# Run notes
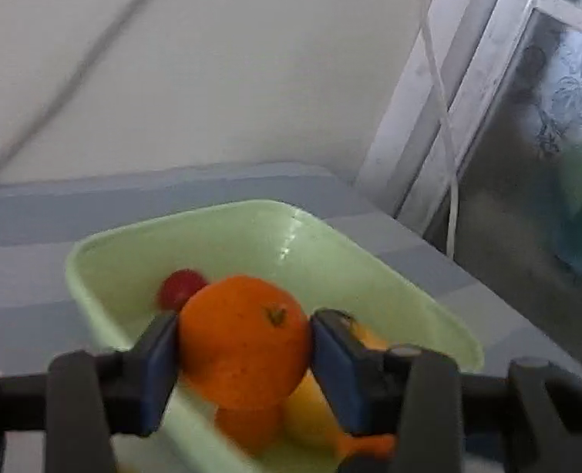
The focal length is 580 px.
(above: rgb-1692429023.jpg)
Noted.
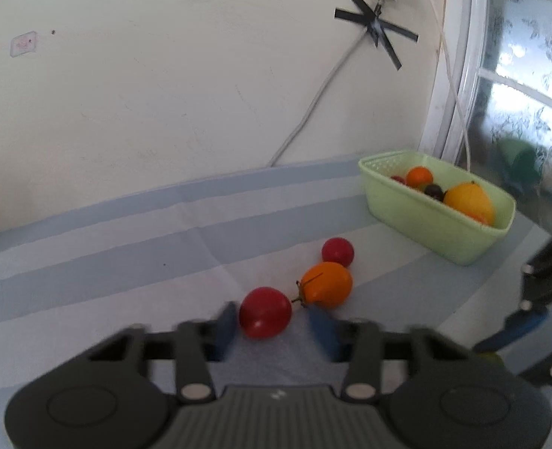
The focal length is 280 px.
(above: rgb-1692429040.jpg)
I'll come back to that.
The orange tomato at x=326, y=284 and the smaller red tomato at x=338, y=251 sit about 1.7 inches from each other.
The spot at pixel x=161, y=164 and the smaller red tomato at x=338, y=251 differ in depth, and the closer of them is the smaller red tomato at x=338, y=251.
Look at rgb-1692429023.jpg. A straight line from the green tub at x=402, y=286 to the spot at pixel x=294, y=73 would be 9.9 inches long.
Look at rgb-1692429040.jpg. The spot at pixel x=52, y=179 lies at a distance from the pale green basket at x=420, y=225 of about 15.9 inches.
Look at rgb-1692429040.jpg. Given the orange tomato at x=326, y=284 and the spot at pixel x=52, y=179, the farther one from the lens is the spot at pixel x=52, y=179.
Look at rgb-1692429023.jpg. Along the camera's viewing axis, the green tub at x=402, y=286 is 12.9 inches out.
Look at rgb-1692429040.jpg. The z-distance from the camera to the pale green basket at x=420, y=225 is 9.3 inches.
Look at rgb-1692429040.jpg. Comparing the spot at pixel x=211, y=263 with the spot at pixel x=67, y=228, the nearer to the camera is the spot at pixel x=211, y=263.
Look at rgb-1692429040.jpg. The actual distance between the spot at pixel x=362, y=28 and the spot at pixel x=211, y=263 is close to 16.7 inches.
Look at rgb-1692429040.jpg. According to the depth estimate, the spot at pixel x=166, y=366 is 5.0 inches from the camera.
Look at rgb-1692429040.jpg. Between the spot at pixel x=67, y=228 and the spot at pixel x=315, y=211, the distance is 10.6 inches.
